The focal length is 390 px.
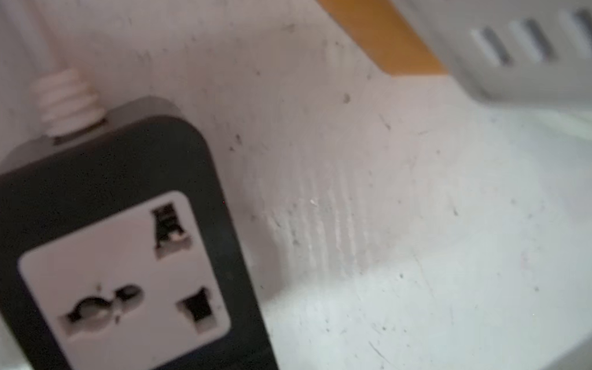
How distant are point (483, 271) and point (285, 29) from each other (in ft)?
0.367

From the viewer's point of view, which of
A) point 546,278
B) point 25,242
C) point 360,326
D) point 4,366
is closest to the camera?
point 25,242

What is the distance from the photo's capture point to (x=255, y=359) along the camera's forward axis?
0.093 meters

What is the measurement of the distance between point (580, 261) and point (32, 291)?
7.71 inches

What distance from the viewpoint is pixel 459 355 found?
0.169 m

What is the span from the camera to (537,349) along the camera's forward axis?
0.611 feet

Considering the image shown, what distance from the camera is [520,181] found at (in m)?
0.156

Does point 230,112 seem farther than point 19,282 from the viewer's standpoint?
Yes

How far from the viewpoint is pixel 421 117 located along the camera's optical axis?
132 mm

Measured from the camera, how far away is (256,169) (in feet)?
0.367

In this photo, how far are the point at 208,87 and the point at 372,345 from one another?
0.343 ft

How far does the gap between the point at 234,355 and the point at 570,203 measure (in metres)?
0.140

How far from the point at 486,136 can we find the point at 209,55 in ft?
0.314

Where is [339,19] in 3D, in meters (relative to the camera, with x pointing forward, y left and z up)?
(0.108, -0.010, 0.041)

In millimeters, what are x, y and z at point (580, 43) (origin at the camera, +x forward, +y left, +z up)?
(58, -34, 17)

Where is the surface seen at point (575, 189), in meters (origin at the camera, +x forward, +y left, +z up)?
(0.168, -0.097, -0.001)

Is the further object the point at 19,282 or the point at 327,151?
the point at 327,151

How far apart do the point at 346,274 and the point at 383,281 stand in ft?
0.049

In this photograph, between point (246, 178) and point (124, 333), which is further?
point (246, 178)

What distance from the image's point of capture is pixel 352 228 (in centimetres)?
13.2

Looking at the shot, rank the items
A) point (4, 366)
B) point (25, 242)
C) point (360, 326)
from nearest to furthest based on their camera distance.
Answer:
point (25, 242) → point (4, 366) → point (360, 326)

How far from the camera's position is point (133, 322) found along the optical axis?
76mm

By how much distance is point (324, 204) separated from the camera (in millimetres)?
125
